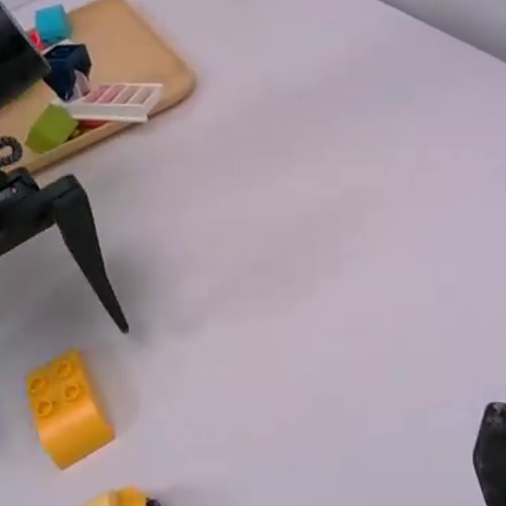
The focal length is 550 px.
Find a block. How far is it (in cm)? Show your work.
Position in the image: (72, 424)
Endpoints: (46, 365), (85, 454)
Apparent size = sqrt((85 - 46)^2 + (454 - 365)^2) = 97 px
Real size: about 5.3 cm
Depth = focal length * real size / apparent size = 550 * 5.3 / 97 = 30.1 cm
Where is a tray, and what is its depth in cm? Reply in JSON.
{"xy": [128, 51], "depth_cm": 56.4}
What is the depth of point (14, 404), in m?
0.32
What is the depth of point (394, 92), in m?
0.42
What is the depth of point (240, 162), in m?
0.41
